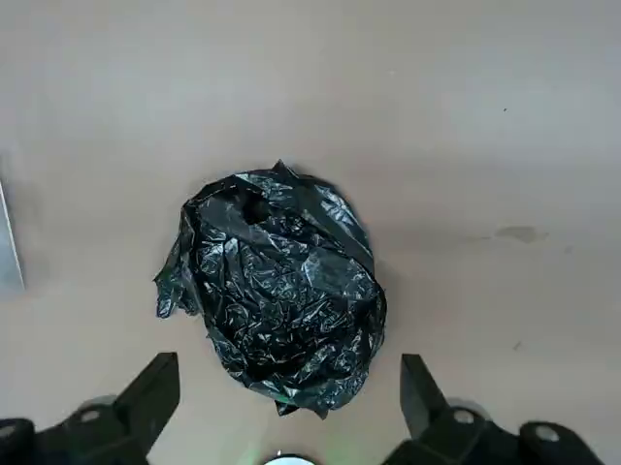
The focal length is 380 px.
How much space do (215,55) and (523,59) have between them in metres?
0.429

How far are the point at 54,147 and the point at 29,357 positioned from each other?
376 millimetres

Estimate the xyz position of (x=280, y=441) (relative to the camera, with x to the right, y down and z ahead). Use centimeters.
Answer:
(-5.9, 38.5, 70.6)

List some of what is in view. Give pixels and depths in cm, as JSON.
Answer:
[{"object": "black bag", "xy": [282, 290], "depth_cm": 60.7}]

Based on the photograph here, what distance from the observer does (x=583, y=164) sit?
56.4 cm

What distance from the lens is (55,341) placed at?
643 millimetres

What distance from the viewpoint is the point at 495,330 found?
643 mm

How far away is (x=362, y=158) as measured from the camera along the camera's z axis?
55.9 cm

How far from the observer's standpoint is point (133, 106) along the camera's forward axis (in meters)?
0.535

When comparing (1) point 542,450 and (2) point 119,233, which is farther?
(2) point 119,233

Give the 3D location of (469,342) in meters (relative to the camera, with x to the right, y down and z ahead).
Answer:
(0.272, 0.182, 0.649)

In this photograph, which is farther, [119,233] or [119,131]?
[119,233]

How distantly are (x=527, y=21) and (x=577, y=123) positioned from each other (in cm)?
16.4

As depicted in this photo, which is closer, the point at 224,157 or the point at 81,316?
the point at 224,157

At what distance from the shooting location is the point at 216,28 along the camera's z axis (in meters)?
0.508

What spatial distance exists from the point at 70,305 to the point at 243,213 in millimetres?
365

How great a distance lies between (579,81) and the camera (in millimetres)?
531

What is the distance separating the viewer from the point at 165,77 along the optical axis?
52.5 cm
